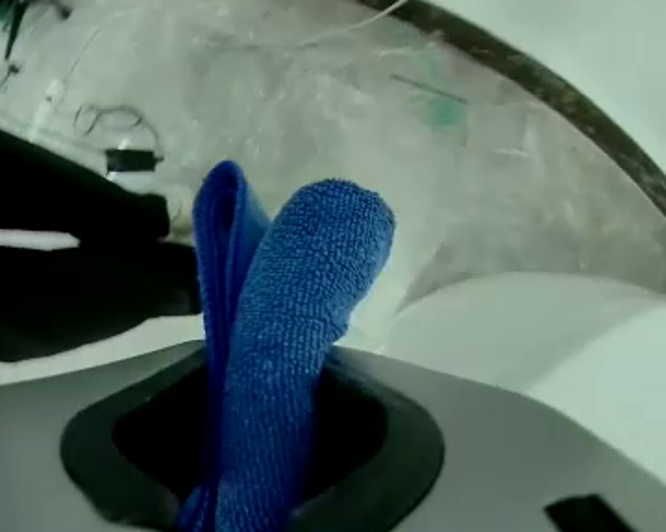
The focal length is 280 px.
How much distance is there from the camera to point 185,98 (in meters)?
0.54

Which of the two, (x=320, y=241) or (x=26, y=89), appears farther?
(x=26, y=89)

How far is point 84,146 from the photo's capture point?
1.868 feet

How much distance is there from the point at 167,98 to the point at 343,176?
1.638 feet

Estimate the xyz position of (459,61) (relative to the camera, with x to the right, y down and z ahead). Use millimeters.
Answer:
(292, -406, 491)

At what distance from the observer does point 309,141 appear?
532mm

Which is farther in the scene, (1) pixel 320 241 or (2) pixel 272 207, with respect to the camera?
(2) pixel 272 207

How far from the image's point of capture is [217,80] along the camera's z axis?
52.8 cm

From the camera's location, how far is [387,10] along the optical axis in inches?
18.07

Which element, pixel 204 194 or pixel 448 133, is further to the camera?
pixel 448 133

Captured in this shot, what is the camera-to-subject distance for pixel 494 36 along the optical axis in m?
0.40

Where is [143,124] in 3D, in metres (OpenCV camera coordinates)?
(-0.485, -0.361, 0.552)

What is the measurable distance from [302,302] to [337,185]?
4.3cm

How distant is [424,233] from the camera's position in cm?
53.7

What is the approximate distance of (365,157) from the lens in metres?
0.53

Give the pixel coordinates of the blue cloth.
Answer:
(287, 331)

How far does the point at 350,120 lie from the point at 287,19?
1.040 ft
